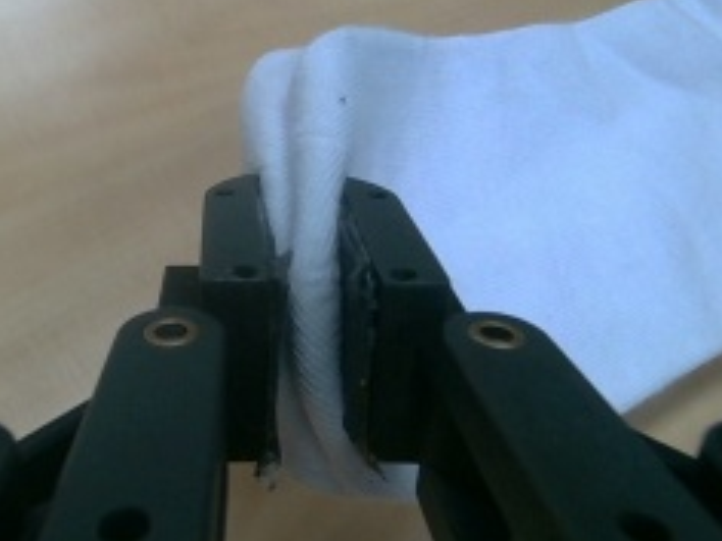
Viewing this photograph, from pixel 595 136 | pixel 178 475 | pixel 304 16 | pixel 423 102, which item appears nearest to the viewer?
pixel 178 475

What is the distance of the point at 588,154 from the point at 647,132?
0.021 metres

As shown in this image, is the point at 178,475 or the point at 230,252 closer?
the point at 178,475

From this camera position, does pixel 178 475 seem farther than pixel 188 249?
No

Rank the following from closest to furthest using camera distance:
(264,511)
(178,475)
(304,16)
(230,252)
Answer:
1. (178,475)
2. (230,252)
3. (264,511)
4. (304,16)

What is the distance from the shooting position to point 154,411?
62mm

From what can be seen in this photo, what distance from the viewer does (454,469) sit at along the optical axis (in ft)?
0.262

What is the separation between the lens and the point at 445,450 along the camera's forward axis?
8.1 cm

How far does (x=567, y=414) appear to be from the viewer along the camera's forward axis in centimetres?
6.7

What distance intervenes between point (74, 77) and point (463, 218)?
107 mm

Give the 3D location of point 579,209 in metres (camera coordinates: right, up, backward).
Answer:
(0.046, 0.013, -0.151)

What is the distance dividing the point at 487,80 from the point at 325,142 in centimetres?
6.1

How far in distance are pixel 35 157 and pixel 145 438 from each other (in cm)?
11.7

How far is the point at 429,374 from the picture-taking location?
0.085 meters

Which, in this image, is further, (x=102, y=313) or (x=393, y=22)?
(x=393, y=22)

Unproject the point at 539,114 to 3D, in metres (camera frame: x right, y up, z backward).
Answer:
(0.040, 0.036, -0.159)

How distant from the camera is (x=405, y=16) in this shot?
7.91 inches

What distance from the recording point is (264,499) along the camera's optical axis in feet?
0.410

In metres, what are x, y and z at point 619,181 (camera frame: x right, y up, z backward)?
(0.057, 0.020, -0.160)

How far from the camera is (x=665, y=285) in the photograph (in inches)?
5.83

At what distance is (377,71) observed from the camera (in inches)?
5.29

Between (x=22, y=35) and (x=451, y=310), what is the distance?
15.0 cm
